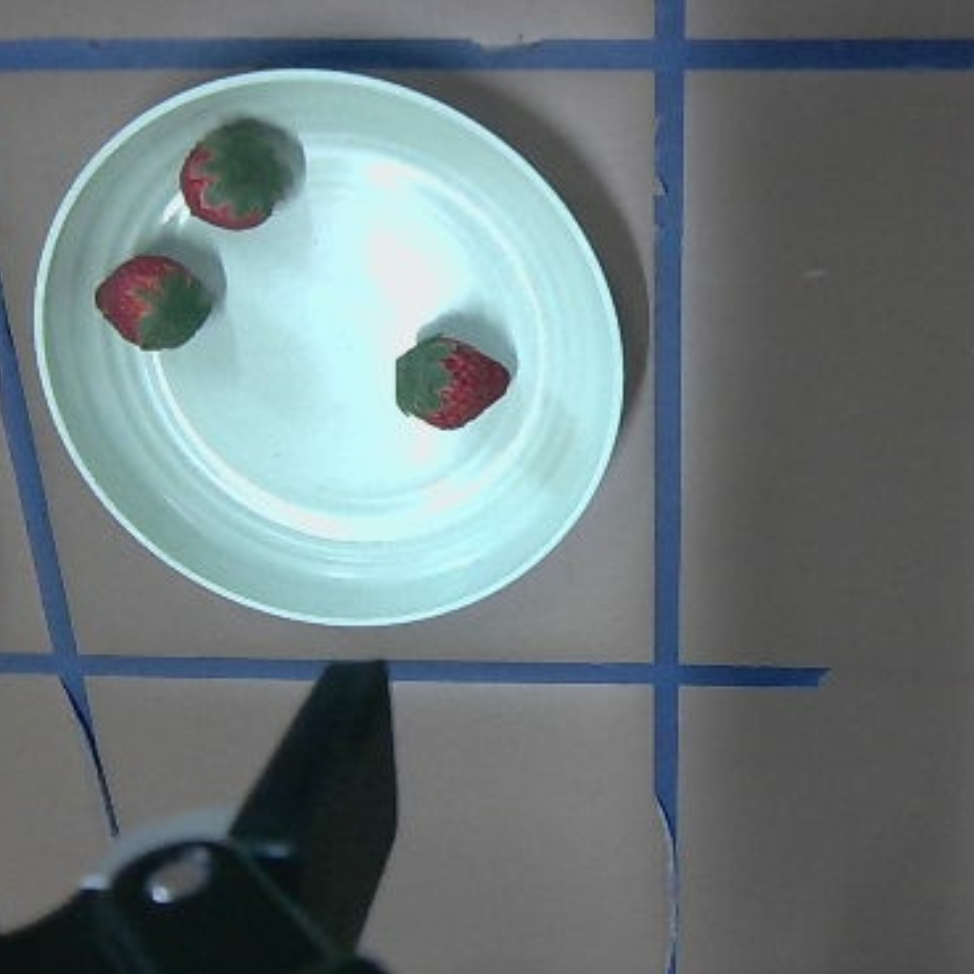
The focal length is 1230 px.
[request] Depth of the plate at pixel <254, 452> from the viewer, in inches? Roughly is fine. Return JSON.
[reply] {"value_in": 18}
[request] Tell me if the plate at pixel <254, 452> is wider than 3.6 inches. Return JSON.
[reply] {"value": true}
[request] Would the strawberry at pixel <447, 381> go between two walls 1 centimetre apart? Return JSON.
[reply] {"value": false}
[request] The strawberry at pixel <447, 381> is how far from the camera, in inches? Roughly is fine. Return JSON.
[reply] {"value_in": 16}
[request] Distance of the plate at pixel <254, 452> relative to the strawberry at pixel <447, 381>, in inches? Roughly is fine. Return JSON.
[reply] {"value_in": 3}
